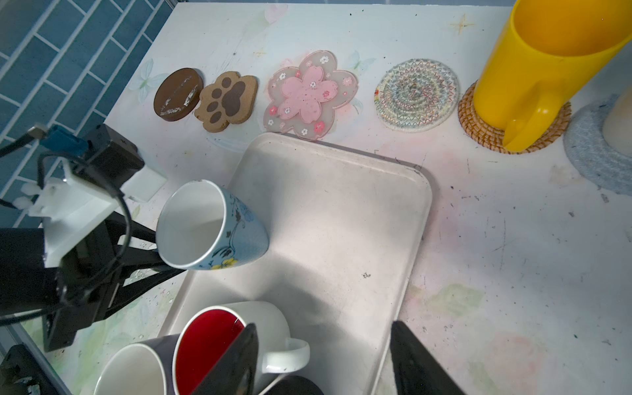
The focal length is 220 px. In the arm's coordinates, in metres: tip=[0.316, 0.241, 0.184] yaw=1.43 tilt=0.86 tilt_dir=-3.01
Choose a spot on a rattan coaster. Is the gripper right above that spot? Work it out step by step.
Rattan coaster: pixel (479, 126)
Going straight down, the gripper lands at: (363, 308)
Gap right in the picture ~ 0.151 m
Gap up in the picture ~ 0.189 m
Picture right, in the arm's axes = (cos(yaw), sin(yaw)) = (cos(1.43), sin(1.43)) = (0.140, 0.990)
Picture up, in the arm's axes = (-sin(yaw), cos(yaw)) = (-0.990, 0.140)
Move = gap right * picture right + gap up * picture up = 0.151 * (0.140, 0.990) + 0.189 * (-0.990, 0.140) = (-0.166, 0.176) m
Goal = tip + move = (0.316, 0.241) + (-0.166, 0.176) = (0.150, 0.417) m
Length of the move = sqrt((-0.166)**2 + 0.176**2) = 0.242 m
Lined up (within 0.02 m)? 0.242 >= 0.02, so no
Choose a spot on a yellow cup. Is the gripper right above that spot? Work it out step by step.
Yellow cup: pixel (533, 75)
Going straight down, the gripper lands at: (363, 308)
Gap right in the picture ~ 0.159 m
Gap up in the picture ~ 0.171 m
Picture right, in the arm's axes = (cos(yaw), sin(yaw)) = (cos(1.43), sin(1.43)) = (0.140, 0.990)
Picture up, in the arm's axes = (-sin(yaw), cos(yaw)) = (-0.990, 0.140)
Move = gap right * picture right + gap up * picture up = 0.159 * (0.140, 0.990) + 0.171 * (-0.990, 0.140) = (-0.147, 0.181) m
Goal = tip + move = (0.316, 0.241) + (-0.147, 0.181) = (0.169, 0.422) m
Length of the move = sqrt((-0.147)**2 + 0.181**2) = 0.233 m
Lined up (within 0.02 m)? 0.233 >= 0.02, so no
